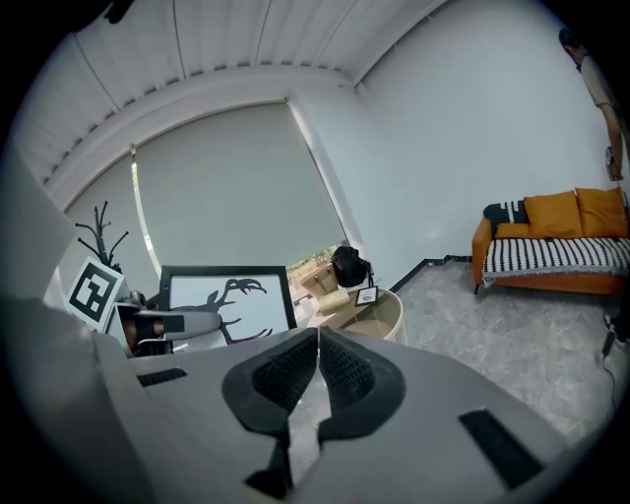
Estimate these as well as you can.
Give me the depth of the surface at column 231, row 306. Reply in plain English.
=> The photo places the surface at column 231, row 306 at a depth of 0.22 meters.
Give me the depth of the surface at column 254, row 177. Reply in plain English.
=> The photo places the surface at column 254, row 177 at a depth of 1.31 meters.
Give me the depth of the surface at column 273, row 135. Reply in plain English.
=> The photo places the surface at column 273, row 135 at a depth of 1.37 meters.
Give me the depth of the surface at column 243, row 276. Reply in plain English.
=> The photo places the surface at column 243, row 276 at a depth of 0.25 meters.
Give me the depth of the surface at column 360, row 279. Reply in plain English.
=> The photo places the surface at column 360, row 279 at a depth of 1.43 meters.
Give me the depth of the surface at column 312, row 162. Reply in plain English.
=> The photo places the surface at column 312, row 162 at a depth of 1.55 meters.
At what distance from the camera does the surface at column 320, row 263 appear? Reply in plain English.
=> The surface at column 320, row 263 sits 1.92 meters from the camera.
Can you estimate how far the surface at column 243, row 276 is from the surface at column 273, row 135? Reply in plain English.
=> In the real scene, the surface at column 273, row 135 and the surface at column 243, row 276 are separated by 1.80 meters, point to point.
